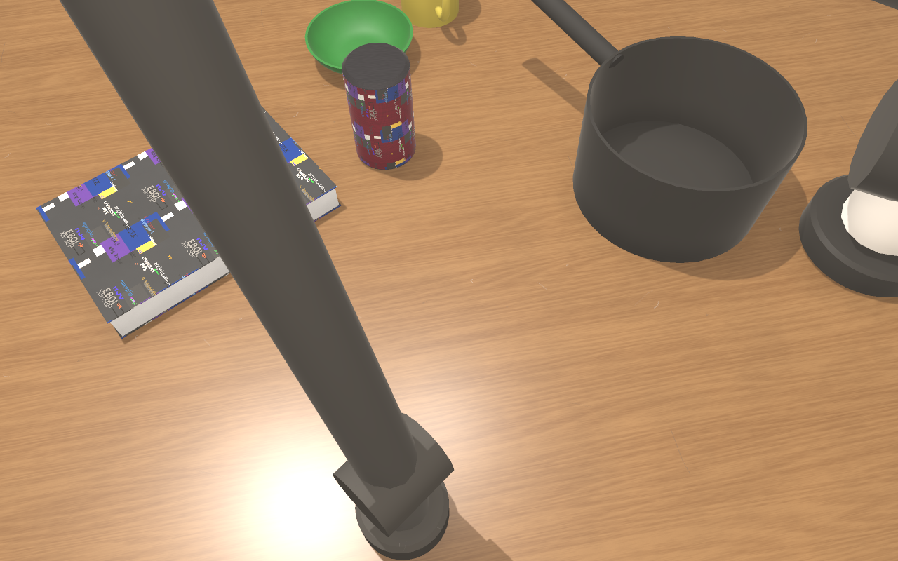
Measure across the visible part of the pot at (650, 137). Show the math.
Physical size ≈ 22.2 cm
Edge pixels: (621, 247), (677, 36)
Size in pixels = sqrt((677 - 621)^2 + (247 - 36)^2) = 218 px
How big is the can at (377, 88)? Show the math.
Physical size ≈ 13.1 cm
Edge pixels: (372, 42), (388, 169)
Size in pixels = sqrt((388 - 372)^2 + (169 - 42)^2) = 128 px
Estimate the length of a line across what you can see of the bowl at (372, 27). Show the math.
Physical size ≈ 12.7 cm
Edge pixels: (308, 49), (407, 16)
Size in pixels = sqrt((407 - 308)^2 + (49 - 16)^2) = 104 px
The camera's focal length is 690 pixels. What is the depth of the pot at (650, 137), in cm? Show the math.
Distance from the camera = focal length * physical size / size in pixels = 690 * 22.2 / 218 = 70.3 cm
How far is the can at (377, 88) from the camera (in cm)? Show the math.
Distance from the camera = focal length * physical size / size in pixels = 690 * 13.1 / 128 = 70.6 cm
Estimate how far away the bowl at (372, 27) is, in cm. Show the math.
Distance from the camera = focal length * physical size / size in pixels = 690 * 12.7 / 104 = 84.3 cm
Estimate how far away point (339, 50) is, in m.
0.853
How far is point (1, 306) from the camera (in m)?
0.668
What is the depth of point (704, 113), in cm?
75.5
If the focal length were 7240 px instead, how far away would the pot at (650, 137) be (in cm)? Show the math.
Distance from the camera = focal length * physical size / size in pixels = 7240 * 22.2 / 218 = 737.3 cm
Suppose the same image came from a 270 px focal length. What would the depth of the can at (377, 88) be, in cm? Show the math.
Distance from the camera = focal length * physical size / size in pixels = 270 * 13.1 / 128 = 27.6 cm
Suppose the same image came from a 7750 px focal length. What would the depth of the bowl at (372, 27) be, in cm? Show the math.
Distance from the camera = focal length * physical size / size in pixels = 7750 * 12.7 / 104 = 946.4 cm
